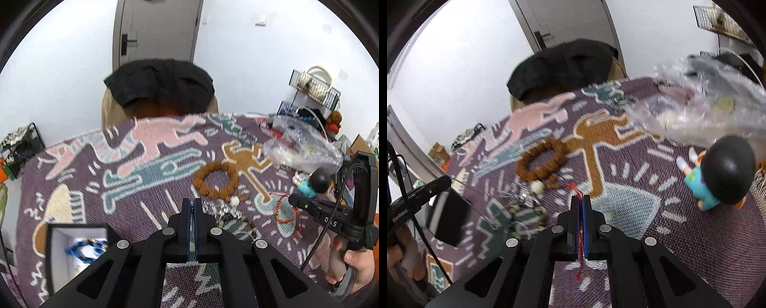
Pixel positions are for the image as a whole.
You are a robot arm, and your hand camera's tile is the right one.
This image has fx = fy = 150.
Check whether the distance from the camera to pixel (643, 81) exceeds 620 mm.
No.
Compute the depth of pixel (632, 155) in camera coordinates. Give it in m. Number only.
0.201
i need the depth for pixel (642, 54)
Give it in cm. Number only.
87.2
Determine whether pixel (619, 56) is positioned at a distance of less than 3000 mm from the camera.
Yes.
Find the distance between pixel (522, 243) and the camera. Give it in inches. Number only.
2.7
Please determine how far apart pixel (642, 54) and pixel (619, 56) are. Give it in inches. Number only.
18.9
